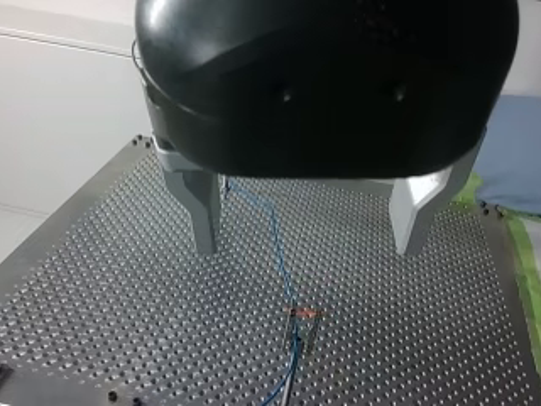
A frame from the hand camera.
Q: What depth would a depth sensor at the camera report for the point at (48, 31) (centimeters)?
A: About 163.7 cm.
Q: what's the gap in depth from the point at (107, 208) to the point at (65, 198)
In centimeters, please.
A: About 101.6 cm.
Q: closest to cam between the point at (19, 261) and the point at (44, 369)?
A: The point at (44, 369).
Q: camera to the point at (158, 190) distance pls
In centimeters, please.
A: About 99.2 cm.
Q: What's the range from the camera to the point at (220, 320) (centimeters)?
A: About 71.6 cm.
